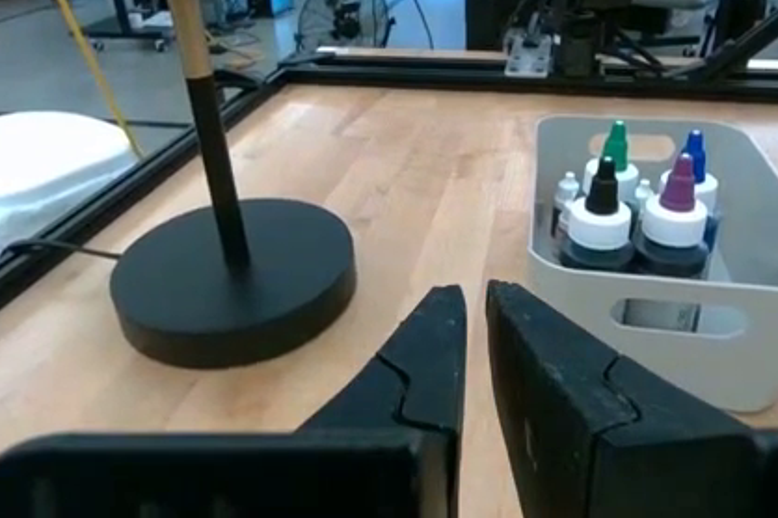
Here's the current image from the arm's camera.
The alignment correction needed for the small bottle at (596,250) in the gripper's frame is 7 centimeters to the right and 6 centimeters down.
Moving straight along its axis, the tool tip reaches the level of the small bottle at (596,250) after 16 centimeters.
